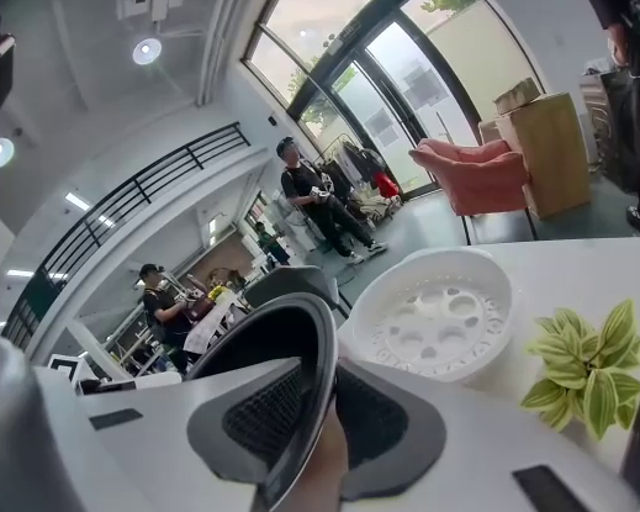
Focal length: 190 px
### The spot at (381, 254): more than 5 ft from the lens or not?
yes

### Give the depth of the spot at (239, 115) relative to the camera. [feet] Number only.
12.0

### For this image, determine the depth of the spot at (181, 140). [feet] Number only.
10.7

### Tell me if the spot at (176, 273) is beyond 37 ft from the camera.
no

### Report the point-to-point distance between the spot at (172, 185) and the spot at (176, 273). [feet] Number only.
9.6

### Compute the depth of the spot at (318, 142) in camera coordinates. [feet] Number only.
11.0

